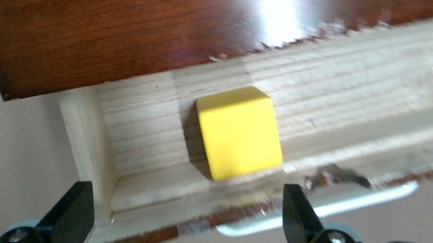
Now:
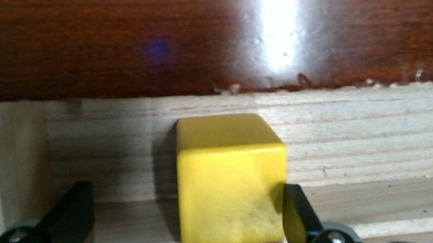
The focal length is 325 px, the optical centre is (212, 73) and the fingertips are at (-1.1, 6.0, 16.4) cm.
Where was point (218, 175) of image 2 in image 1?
[228, 124]
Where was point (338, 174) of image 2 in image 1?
[324, 123]
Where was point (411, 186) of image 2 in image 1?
[381, 123]
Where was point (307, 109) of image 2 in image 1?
[289, 77]
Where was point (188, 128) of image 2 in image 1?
[204, 101]
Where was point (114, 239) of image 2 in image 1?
[165, 186]
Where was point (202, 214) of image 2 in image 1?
[223, 152]
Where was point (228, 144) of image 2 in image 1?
[232, 102]
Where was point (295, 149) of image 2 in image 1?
[286, 108]
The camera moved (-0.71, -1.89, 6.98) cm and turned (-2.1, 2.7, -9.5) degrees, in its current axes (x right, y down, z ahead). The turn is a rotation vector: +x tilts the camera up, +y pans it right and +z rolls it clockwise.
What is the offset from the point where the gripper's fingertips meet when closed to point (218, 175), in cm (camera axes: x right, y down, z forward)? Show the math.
Same point in image 1: (228, 124)
Lens distortion: small
Corrected for the turn = (228, 124) rotated by (2.1, -2.7, 9.5) degrees = (205, 113)
Disparity in y = 113 − 175 = -62 px
Pixels from centre = 113 − 73 = 40 px
Depth = (focal length × move down − pixels from centre × move ahead) ÷ disparity = (325 × (-1.89) − 40 × 6.98) ÷ (-62) = (-614.25 − 279.2) ÷ (-62) = -893.45 ÷ (-62) = 14.4 cm
Right of the camera = (x − centre x) × depth ÷ focal length = (218 − 212) × 14.4 ÷ 325 = 0.3 cm
Down from the camera = (y − centre y) × depth ÷ focal length = (175 − 73) × 14.4 ÷ 325 = 4.5 cm
From the fingertips = (right, down, depth) − fingertips = (0.3, 4.5, 14.4) − (-1.1, 6.0, 16.4) = (1.4, -1.5, -2.0) cm
If I closed now, would that point be between the fingertips? maybe
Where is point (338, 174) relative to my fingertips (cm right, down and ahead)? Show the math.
Same point in image 1: (324, 123)
Lens distortion: small
Corrected for the turn = (324, 123) rotated by (2.1, -2.7, 9.5) degrees = (298, 126)
Disparity in y = 126 − 174 = -48 px
Pixels from centre = 126 − 73 = 53 px
Depth = (focal length × move down − pixels from centre × move ahead) ÷ disparity = (325 × (-1.89) − 53 × 6.98) ÷ (-48) = (-614.25 − 369.94) ÷ (-48) = -984.19 ÷ (-48) = 20.5 cm
Right of the camera = (x − centre x) × depth ÷ focal length = (338 − 212) × 20.5 ÷ 325 = 7.9 cm
Down from the camera = (y − centre y) × depth ÷ focal length = (174 − 73) × 20.5 ÷ 325 = 6.4 cm
From the fingertips = (right, down, depth) − fingertips = (7.9, 6.4, 20.5) − (-1.1, 6.0, 16.4) = (9.0, 0.4, 4.1) cm
If I closed now, would that point be between the fingertips? no
